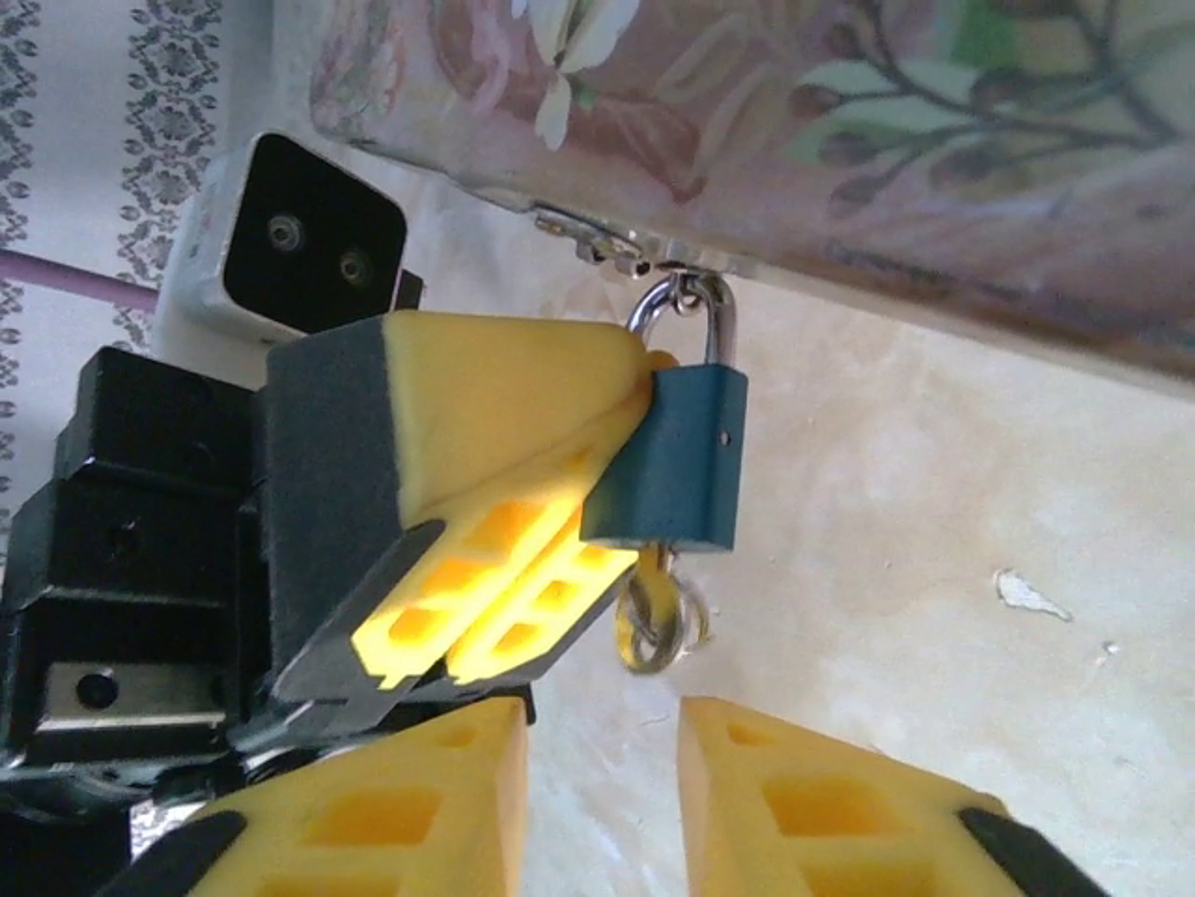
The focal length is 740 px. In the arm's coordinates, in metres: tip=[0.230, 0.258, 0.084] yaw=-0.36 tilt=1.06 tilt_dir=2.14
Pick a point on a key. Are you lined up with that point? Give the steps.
Key: at (654, 617)
Where the gripper would land if lowered vertically: (930, 667)
Gap right in the image ≈ 0.000 m
Gap up in the image ≈ 0.014 m
Image right, in the arm's axes = (cos(yaw), sin(yaw)) = (cos(-0.36), sin(-0.36)) = (0.936, -0.352)
Image up, in the arm's axes = (-sin(yaw), cos(yaw)) = (0.352, 0.936)
Move = gap right * image right + gap up * image up = 0.000 * (0.936, -0.352) + 0.014 * (0.352, 0.936) = (0.005, 0.013) m
New position = tip + move = (0.230, 0.258) + (0.005, 0.013) = (0.235, 0.271) m
Distance to move = sqrt(0.005^2 + 0.013^2) = 0.014 m
Lined up (within 0.02 m)? 0.014 < 0.02, so yes
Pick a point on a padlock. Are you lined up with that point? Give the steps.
Padlock: at (676, 458)
Where the gripper would land if lowered vertically: (930, 667)
Gap right in the image ≈ 0.005 m, ignoring height (the point only appears left of the landing spot because of the viewpoint)
Gap up in the image ≈ 0.036 m
Image right, in the arm's axes = (cos(yaw), sin(yaw)) = (cos(-0.36), sin(-0.36)) = (0.936, -0.352)
Image up, in the arm's axes = (-sin(yaw), cos(yaw)) = (0.352, 0.936)
Move = gap right * image right + gap up * image up = 0.005 * (0.936, -0.352) + 0.036 * (0.352, 0.936) = (0.017, 0.032) m
New position = tip + move = (0.230, 0.258) + (0.017, 0.032) = (0.247, 0.290) m
Distance to move = sqrt(0.017^2 + 0.032^2) = 0.036 m
Lined up (within 0.02 m)? 0.036 >= 0.02, so no
